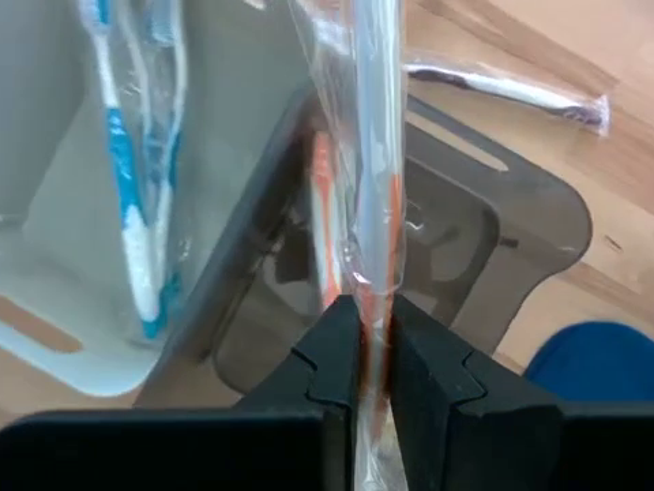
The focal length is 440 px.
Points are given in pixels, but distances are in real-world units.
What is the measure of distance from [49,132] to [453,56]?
23.7 cm

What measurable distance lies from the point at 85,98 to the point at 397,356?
10.17 inches

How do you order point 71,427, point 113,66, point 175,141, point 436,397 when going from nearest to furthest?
point 71,427 < point 436,397 < point 113,66 < point 175,141

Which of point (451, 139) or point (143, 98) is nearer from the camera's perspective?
point (143, 98)

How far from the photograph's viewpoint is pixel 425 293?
0.27 metres

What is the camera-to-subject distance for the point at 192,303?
0.717 ft

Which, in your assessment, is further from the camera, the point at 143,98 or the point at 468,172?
the point at 468,172

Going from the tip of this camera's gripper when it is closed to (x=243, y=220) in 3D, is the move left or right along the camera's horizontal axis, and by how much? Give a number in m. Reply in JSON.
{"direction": "left", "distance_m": 0.052}

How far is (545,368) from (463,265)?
8.1 centimetres

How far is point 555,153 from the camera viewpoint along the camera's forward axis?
25.5 centimetres

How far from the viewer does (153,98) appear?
0.24 meters

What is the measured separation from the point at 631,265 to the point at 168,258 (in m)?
0.27

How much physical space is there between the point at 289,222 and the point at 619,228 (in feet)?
0.64

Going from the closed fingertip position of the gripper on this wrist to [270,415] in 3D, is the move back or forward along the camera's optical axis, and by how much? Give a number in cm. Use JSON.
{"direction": "back", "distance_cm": 7.3}

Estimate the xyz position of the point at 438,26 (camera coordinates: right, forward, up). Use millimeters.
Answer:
(64, 254, 126)

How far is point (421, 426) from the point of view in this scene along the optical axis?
7.6 centimetres

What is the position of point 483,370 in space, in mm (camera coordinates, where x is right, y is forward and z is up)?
(24, 69, -19)

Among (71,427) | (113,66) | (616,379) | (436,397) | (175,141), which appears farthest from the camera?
(616,379)

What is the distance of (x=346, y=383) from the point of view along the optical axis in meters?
0.07

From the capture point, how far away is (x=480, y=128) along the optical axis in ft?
0.84

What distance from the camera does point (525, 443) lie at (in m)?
0.04

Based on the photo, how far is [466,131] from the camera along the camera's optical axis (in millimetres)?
258

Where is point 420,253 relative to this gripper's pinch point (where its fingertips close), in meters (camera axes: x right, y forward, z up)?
(0.042, 0.155, 0.013)

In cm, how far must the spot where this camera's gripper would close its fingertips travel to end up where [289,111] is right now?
17.2

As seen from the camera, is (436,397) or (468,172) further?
(468,172)

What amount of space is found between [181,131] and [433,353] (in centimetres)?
21.2

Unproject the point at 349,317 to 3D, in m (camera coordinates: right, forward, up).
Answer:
(0.005, 0.091, -0.015)
